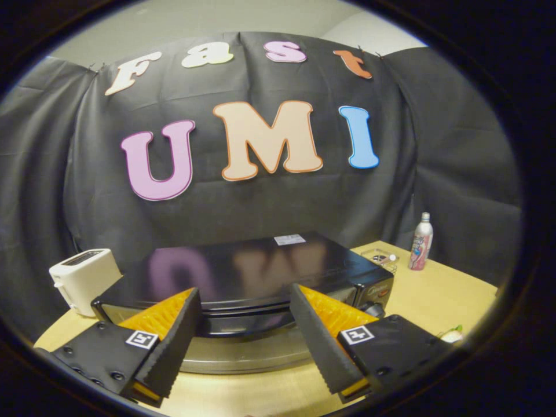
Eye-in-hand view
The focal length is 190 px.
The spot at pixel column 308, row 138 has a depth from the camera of 63.6 cm.
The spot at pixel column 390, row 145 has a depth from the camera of 74.3 cm.
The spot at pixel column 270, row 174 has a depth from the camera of 62.0 cm.
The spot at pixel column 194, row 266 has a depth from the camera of 22.4 cm.
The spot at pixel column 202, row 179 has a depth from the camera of 57.3 cm.
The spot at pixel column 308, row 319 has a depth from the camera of 9.7 cm.
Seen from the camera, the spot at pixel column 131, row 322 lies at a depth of 6.2 cm.
